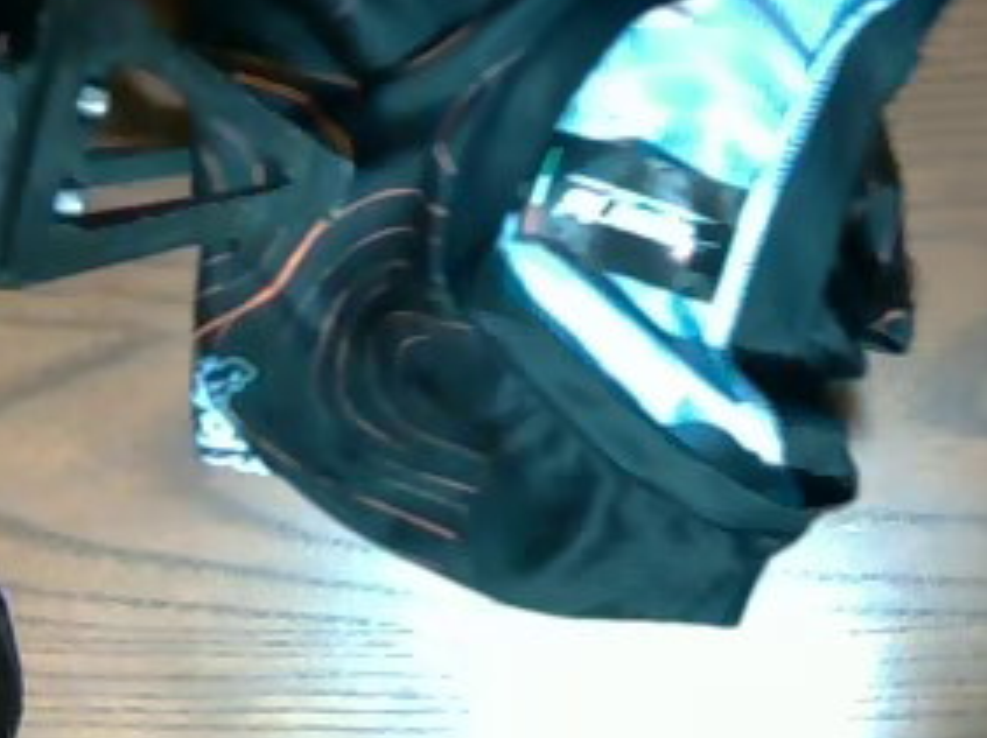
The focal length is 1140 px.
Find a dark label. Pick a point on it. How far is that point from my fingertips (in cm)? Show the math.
Where the fingertips would meet: pixel (568, 677), depth ≈ 9.5 cm
Dark label: pixel (624, 208), depth ≈ 28.8 cm
Forward = object depth - fingertip depth = 28.8 - 9.5 = 19.3 cm
Right of the fingertips ≈ 1.4 cm
Down from the fingertips ≈ -4.8 cm
Total distance = sqrt(forward^2 + right^2 + down^2) = sqrt(19.3^2 + 1.4^2 + (-4.8)^2) = 19.9 cm
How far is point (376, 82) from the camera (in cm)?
30.4
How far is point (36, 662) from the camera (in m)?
0.378
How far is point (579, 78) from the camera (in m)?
0.286
